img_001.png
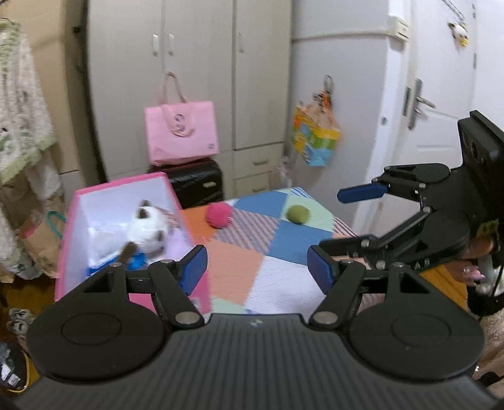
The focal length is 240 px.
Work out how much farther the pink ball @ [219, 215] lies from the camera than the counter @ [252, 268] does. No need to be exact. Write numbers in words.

eighty-three millimetres

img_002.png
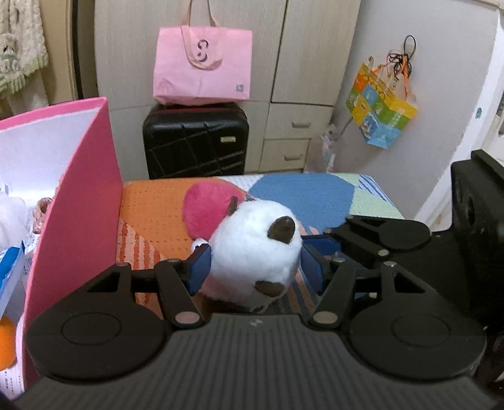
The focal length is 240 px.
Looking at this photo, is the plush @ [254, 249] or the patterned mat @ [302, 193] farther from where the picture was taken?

the patterned mat

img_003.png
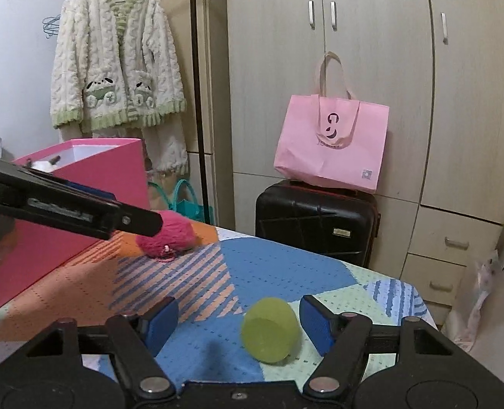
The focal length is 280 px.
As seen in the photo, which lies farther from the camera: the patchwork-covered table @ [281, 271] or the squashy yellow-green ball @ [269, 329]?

the patchwork-covered table

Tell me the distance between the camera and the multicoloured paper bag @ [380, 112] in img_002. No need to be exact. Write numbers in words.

six hundred forty-one millimetres

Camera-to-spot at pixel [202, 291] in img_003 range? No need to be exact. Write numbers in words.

two hundred forty-eight millimetres

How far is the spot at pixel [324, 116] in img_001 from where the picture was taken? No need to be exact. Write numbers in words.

one thousand seventeen millimetres

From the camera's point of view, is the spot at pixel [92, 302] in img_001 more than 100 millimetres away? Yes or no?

no

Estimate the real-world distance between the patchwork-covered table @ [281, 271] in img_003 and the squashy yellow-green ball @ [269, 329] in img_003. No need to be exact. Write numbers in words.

one hundred thirteen millimetres

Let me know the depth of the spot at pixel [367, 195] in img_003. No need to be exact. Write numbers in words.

eight hundred twenty-eight millimetres

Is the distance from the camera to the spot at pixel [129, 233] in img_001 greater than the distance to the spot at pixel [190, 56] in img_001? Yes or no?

no

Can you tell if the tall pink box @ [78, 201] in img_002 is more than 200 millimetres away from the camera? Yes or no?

no

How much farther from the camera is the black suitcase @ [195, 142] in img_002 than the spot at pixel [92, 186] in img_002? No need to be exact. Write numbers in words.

five hundred seventy-four millimetres

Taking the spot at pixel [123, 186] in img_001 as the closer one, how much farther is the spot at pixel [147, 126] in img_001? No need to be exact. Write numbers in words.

four hundred eighty-one millimetres

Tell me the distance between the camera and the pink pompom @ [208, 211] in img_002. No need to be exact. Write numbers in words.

two hundred millimetres

